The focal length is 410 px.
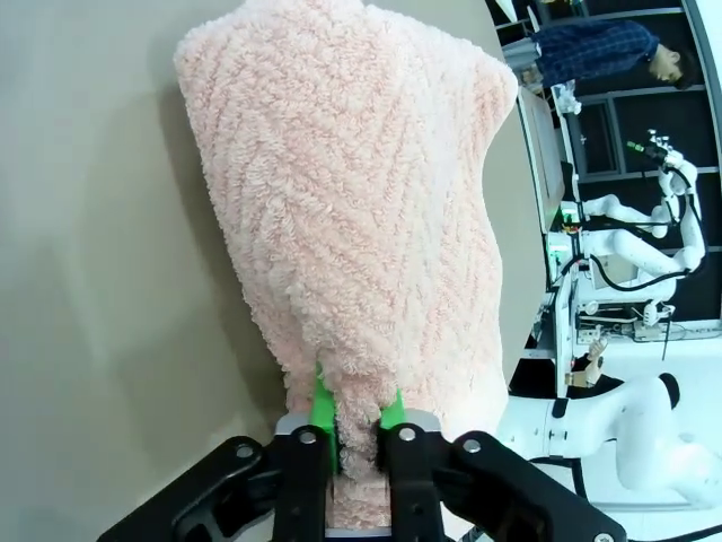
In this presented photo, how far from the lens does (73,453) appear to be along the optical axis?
0.094 metres

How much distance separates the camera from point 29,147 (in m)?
0.088

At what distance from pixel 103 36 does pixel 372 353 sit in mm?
142

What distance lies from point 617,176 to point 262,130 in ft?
14.494

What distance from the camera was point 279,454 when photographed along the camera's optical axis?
0.098 m

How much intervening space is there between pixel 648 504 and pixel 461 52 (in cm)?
331.2

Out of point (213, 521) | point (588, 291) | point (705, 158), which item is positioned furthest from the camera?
point (705, 158)

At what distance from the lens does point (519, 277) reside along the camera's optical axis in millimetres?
564

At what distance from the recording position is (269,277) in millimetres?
123

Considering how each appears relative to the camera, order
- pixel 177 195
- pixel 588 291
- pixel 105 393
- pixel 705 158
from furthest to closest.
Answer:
pixel 705 158 → pixel 588 291 → pixel 177 195 → pixel 105 393

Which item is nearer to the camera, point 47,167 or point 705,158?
point 47,167

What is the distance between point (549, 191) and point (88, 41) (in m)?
1.923

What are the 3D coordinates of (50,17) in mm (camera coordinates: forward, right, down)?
(86, -102, -86)

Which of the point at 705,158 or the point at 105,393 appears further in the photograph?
the point at 705,158

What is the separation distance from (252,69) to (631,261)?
1.875 meters

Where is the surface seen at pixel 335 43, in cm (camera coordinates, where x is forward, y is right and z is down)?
(11.0, -0.7, -7.0)

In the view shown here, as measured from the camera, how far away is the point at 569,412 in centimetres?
63.6

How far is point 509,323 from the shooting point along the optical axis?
1.621 feet

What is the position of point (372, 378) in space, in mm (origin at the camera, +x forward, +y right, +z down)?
(121, 4, 31)

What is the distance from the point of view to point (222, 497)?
0.085m

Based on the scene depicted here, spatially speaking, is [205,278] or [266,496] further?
[205,278]

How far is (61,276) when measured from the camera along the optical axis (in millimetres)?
98

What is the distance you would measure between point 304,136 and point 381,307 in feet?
0.181
